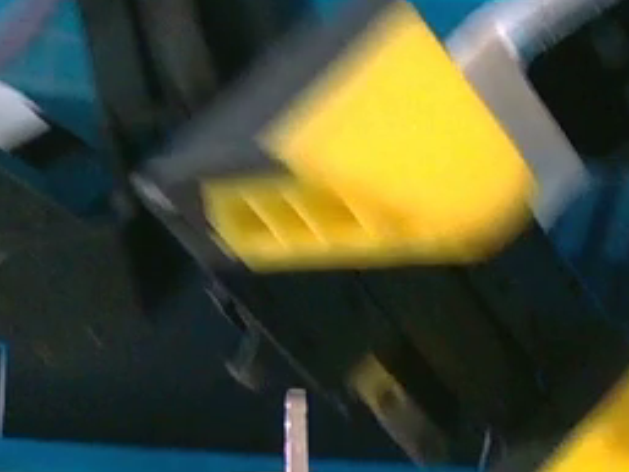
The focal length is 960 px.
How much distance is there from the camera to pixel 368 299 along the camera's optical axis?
221 mm

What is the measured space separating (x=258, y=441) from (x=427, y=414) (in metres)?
0.620

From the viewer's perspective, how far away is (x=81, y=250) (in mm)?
294

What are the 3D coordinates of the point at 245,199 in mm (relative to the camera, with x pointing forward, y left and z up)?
(167, 12, 6)

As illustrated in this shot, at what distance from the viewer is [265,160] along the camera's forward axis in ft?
0.506

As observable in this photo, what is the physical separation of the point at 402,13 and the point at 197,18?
122mm

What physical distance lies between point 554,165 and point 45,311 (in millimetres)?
164

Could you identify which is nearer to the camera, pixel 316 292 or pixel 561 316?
pixel 316 292

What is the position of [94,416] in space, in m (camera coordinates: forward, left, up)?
(0.811, 0.188, -0.154)

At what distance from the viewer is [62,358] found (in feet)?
1.012

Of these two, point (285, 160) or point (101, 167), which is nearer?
point (285, 160)

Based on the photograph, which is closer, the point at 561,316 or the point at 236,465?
the point at 561,316

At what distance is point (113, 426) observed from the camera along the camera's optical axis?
818mm

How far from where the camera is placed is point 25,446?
80.2 centimetres

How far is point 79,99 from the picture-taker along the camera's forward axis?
0.707 meters

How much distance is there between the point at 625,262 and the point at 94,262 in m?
0.633

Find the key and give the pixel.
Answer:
(297, 470)

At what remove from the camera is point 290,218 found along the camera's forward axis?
0.165 metres
